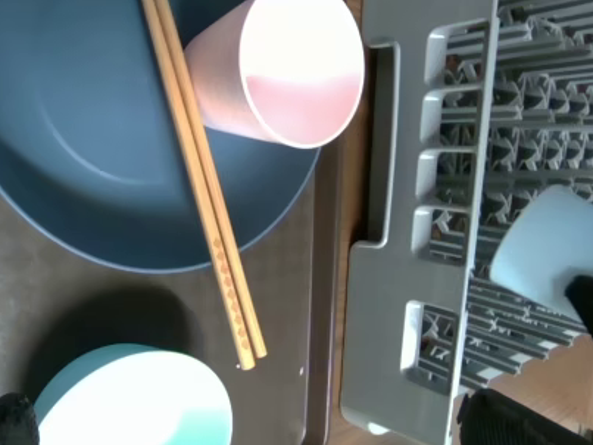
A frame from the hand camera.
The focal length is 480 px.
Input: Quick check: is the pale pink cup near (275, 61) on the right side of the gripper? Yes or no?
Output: Yes.
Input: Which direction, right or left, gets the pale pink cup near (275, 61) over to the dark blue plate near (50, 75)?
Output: left
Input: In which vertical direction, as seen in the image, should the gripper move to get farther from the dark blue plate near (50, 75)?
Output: down
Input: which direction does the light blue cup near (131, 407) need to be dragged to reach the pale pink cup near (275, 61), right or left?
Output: right
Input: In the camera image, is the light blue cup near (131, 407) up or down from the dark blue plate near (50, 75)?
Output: down
